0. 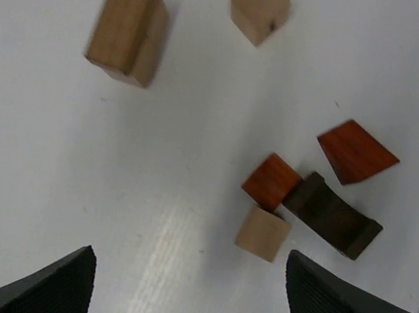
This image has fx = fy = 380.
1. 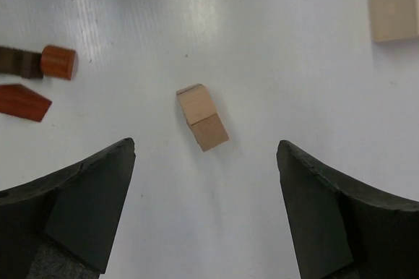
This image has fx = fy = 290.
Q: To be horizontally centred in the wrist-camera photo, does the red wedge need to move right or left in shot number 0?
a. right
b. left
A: b. left
